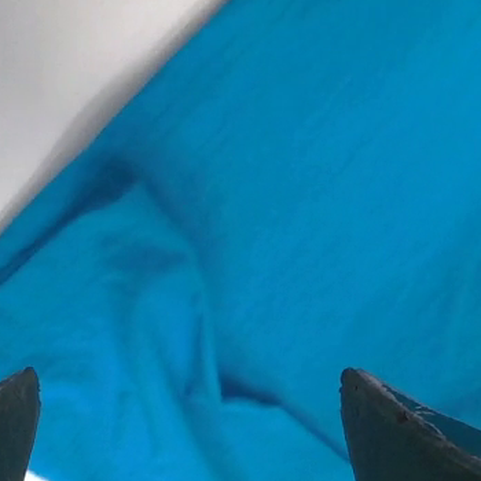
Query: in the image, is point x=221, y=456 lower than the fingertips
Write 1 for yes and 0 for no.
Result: 1
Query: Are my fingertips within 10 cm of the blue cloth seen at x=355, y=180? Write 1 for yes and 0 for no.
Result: 0
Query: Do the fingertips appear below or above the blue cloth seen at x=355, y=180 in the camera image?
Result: below
